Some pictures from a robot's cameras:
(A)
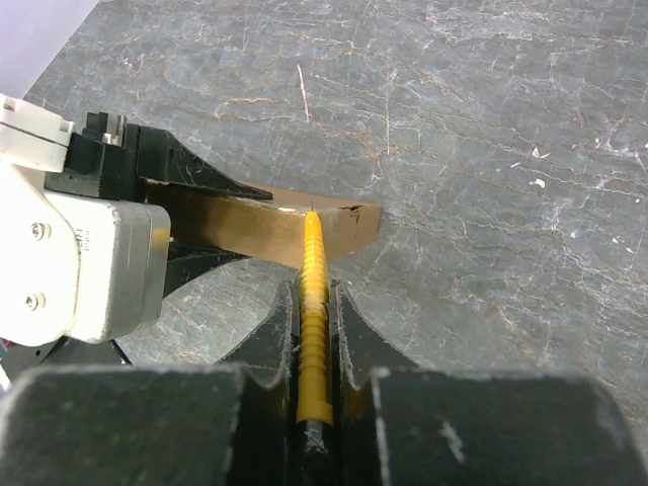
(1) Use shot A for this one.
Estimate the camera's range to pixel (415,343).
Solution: 30.2 centimetres
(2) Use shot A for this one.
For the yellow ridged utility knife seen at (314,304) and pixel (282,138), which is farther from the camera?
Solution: pixel (282,138)
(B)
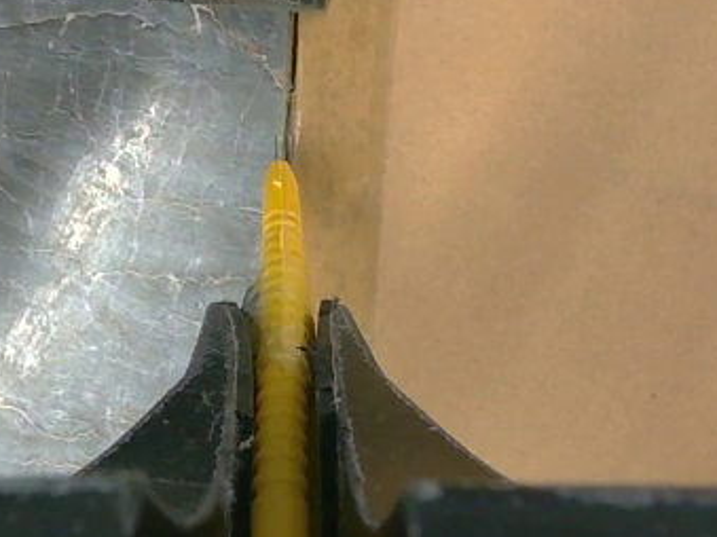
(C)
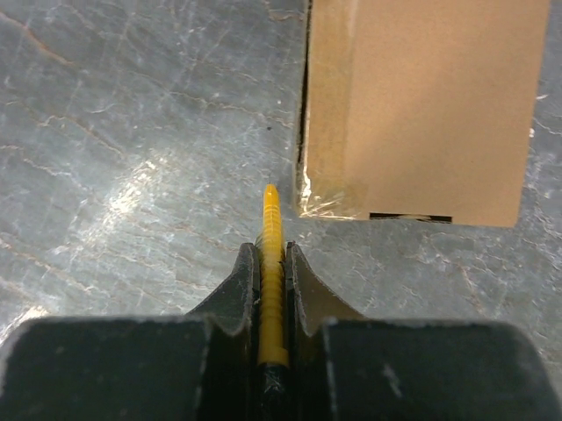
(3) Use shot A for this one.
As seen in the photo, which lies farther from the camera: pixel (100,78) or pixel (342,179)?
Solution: pixel (100,78)
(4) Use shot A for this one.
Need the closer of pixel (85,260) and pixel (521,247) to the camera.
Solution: pixel (85,260)
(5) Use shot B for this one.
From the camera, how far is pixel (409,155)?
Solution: 21.6 centimetres
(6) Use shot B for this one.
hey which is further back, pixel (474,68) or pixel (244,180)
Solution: pixel (244,180)
